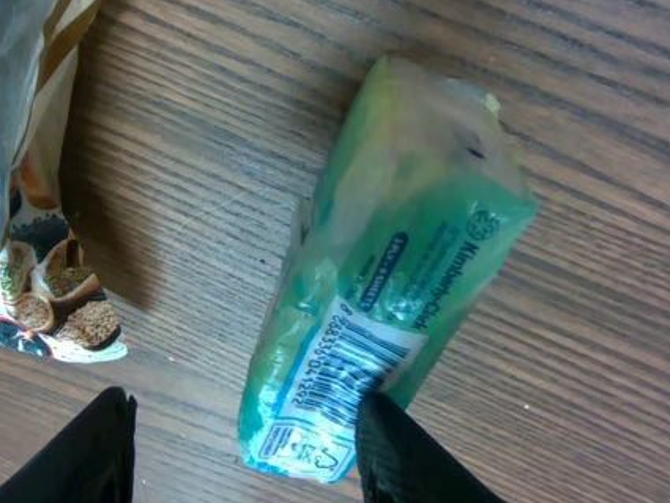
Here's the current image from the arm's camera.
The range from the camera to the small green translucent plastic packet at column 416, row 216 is 7.3 cm.
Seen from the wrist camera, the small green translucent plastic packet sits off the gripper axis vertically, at 4.2 cm up.
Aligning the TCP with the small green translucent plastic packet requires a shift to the right.
